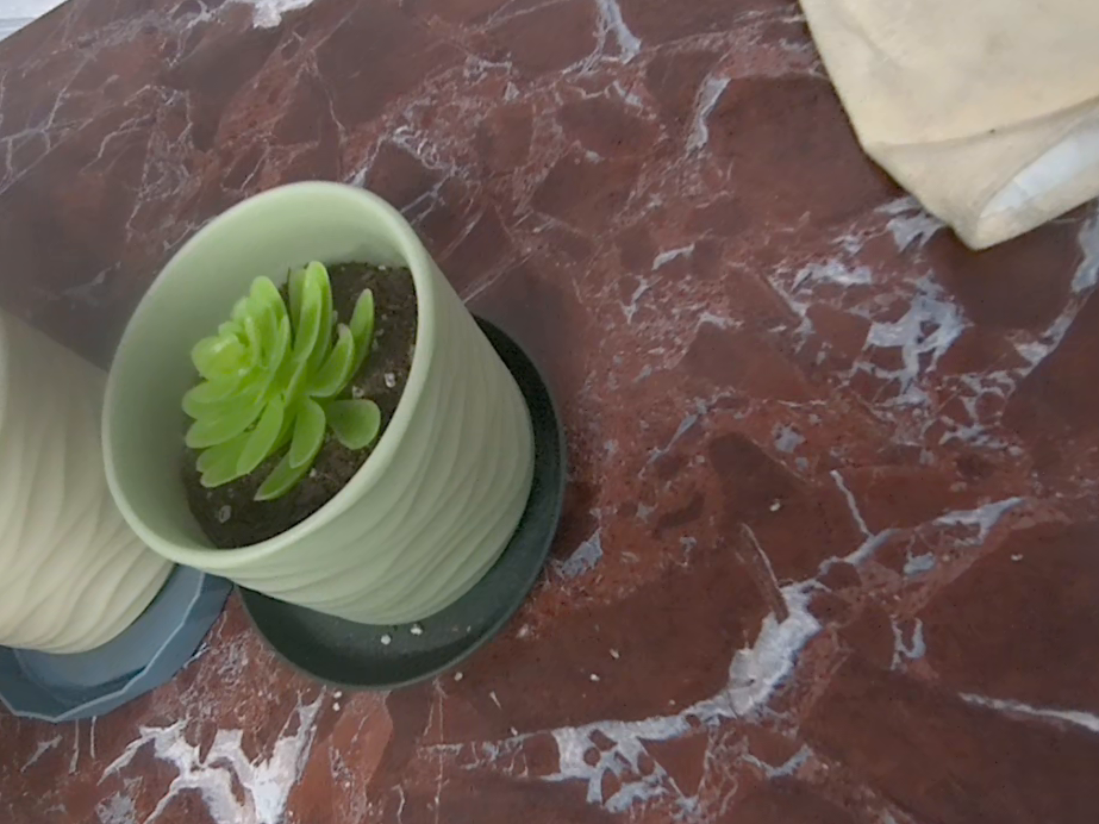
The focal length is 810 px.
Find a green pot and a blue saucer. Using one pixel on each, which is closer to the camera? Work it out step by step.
Green pot: at (412, 529), depth ≈ 20.9 cm
Blue saucer: at (48, 684), depth ≈ 31.8 cm
Depths: 20.9 < 31.8
Answer: green pot
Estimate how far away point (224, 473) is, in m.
0.216
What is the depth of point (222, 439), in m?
0.222
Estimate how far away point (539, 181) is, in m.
0.313
